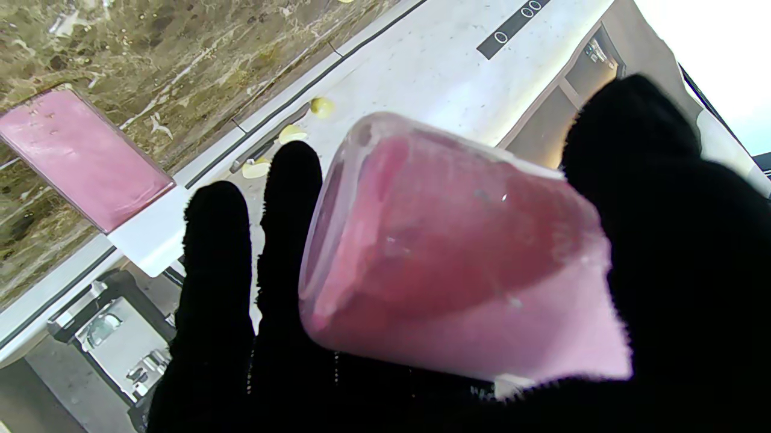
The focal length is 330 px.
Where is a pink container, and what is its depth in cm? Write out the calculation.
Pixel: (68, 142)
Opposite edges: (25, 101), (140, 209)
Size in the image = √((140 - 25)² + (209 - 101)²) = 158 px
Real size ≈ 10.2 cm
Distance from the camera = focal length × real size / size in the image = 330 × 10.2 / 158 = 21.3 cm
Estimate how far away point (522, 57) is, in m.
0.679
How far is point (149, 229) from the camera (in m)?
0.226
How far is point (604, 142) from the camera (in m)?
0.063
